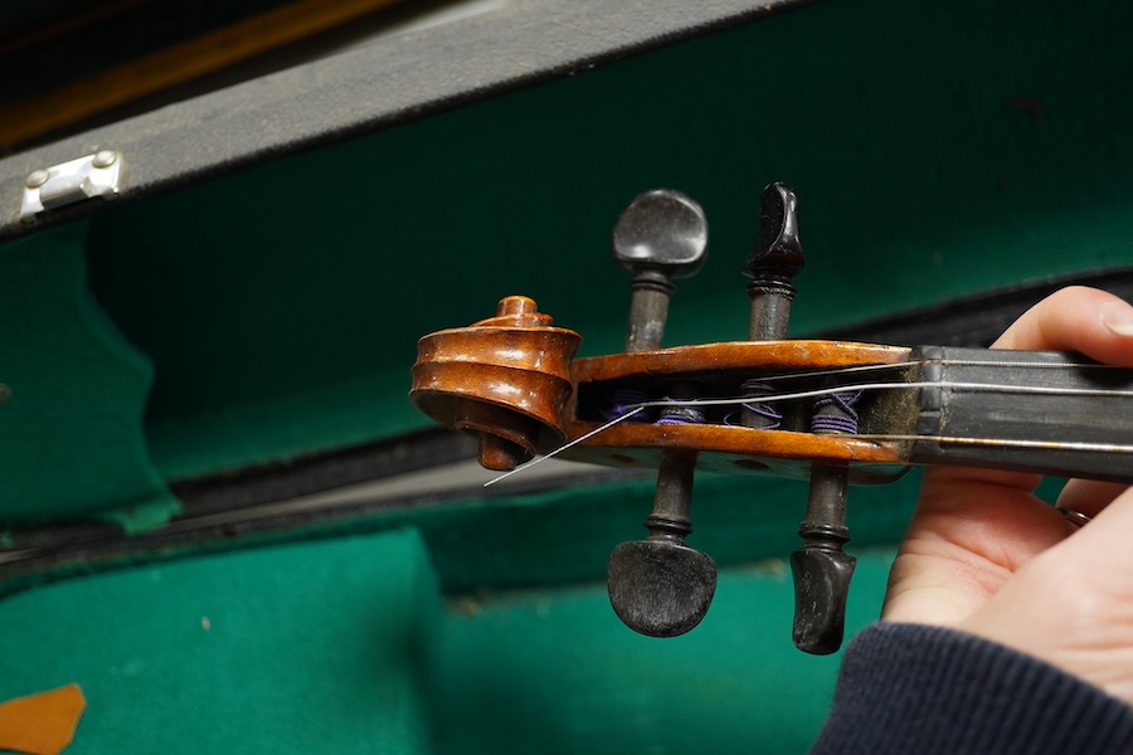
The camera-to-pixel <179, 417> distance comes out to 53.5 cm.
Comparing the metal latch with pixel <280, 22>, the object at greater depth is pixel <280, 22>.
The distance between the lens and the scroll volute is 35.6 cm.
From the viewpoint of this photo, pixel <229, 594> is 49.1 cm away.
